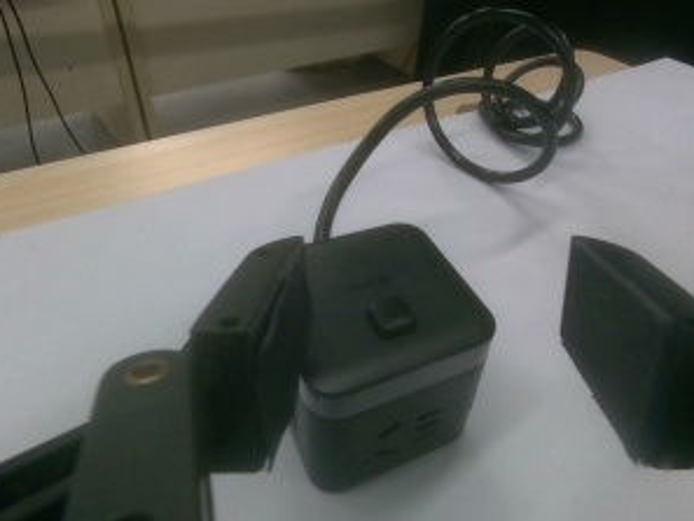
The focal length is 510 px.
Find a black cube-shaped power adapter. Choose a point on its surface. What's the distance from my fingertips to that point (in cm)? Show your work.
Where the fingertips would meet: pixel (431, 277), depth ≈ 11.4 cm
Black cube-shaped power adapter: pixel (403, 323), depth ≈ 14.2 cm
Forward = object depth - fingertip depth = 14.2 - 11.4 = 2.8 cm
Right of the fingertips ≈ -0.5 cm
Down from the fingertips ≈ 1.5 cm
Total distance = sqrt(forward^2 + right^2 + down^2) = sqrt(2.8^2 + (-0.5)^2 + 1.5^2) = 3.2 cm
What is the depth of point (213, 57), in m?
1.384
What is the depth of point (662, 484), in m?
0.174
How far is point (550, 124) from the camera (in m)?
0.244
